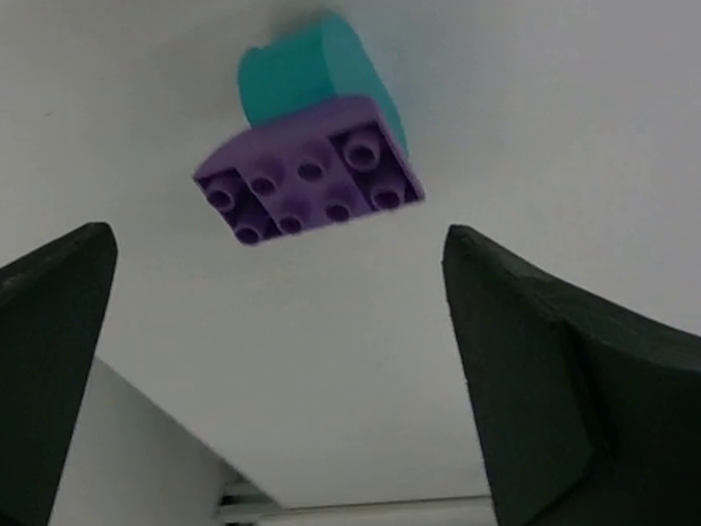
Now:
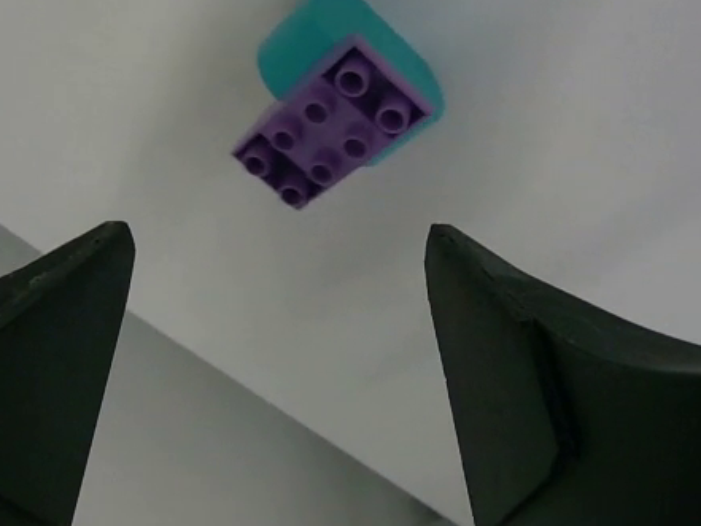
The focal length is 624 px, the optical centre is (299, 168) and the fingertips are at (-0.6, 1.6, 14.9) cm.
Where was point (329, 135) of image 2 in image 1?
[309, 189]
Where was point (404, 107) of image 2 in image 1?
[400, 187]
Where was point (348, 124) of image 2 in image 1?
[331, 184]
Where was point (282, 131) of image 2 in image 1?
[264, 177]
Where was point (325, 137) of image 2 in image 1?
[304, 190]
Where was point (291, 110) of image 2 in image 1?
[281, 159]
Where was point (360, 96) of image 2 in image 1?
[365, 170]
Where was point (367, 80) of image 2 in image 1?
[378, 157]
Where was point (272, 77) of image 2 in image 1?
[252, 101]
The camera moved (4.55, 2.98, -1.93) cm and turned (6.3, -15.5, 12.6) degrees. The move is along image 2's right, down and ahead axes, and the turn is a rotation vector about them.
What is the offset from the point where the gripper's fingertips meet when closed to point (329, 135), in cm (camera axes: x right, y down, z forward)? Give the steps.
Same point in image 1: (309, 189)
Lens distortion: small
With the camera's turn undone = (309, 189) rotated by (-6.3, 15.5, -12.6) degrees = (495, 238)
Disparity in x = 495 − 329 = 166 px
Pixels from centre = 495 − 299 = 196 px
Depth = (focal length × move right − pixels from centre × move ahead) / disparity = (624 × 4.55 − 196 × (-1.93)) / 166 = (2839.2 − (-378.28)) / 166 = 3217.48 / 166 = 19.4 cm
Right of the camera = (x − centre x) × depth / focal length = (329 − 299) × 19.4 / 624 = 0.9 cm
Down from the camera = (y − centre y) × depth / focal length = (135 − 168) × 19.4 / 624 = -1.0 cm
From the fingertips = (right, down, depth) − fingertips = (0.9, -1.0, 19.4) − (-0.6, 1.6, 14.9) = (1.5, -2.6, 4.5) cm
Between the fingers? no
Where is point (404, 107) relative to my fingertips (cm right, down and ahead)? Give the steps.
Same point in image 1: (400, 187)
Lens distortion: small
With the camera's turn undone = (400, 187) rotated by (-6.3, 15.5, -12.6) degrees = (596, 216)
Disparity in x = 596 − 404 = 192 px
Pixels from centre = 596 − 299 = 297 px
Depth = (focal length × move right − pixels from centre × move ahead) / disparity = (624 × 4.55 − 297 × (-1.93)) / 192 = (2839.2 − (-573.21)) / 192 = 3412.41 / 192 = 17.8 cm
Right of the camera = (x − centre x) × depth / focal length = (404 − 299) × 17.8 / 624 = 3.0 cm
Down from the camera = (y − centre y) × depth / focal length = (107 − 168) × 17.8 / 624 = -1.7 cm
From the fingertips = (right, down, depth) − fingertips = (3.0, -1.7, 17.8) − (-0.6, 1.6, 14.9) = (3.6, -3.3, 2.9) cm
Between the fingers? no
